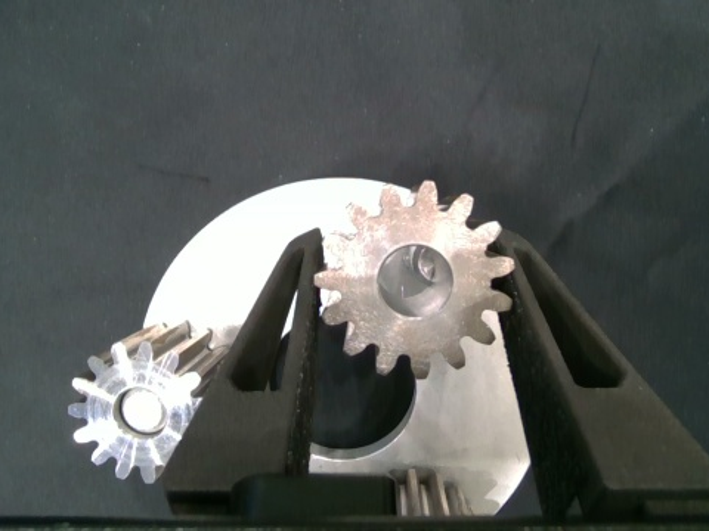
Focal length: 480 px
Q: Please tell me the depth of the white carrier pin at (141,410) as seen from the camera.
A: Around 13.8 centimetres.
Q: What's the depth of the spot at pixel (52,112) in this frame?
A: Maybe 16.1 centimetres.
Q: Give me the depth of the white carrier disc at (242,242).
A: Close to 15.5 centimetres.
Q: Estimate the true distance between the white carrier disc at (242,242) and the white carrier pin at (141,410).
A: ~5.8 centimetres
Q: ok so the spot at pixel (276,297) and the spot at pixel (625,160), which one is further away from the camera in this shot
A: I think the spot at pixel (625,160).
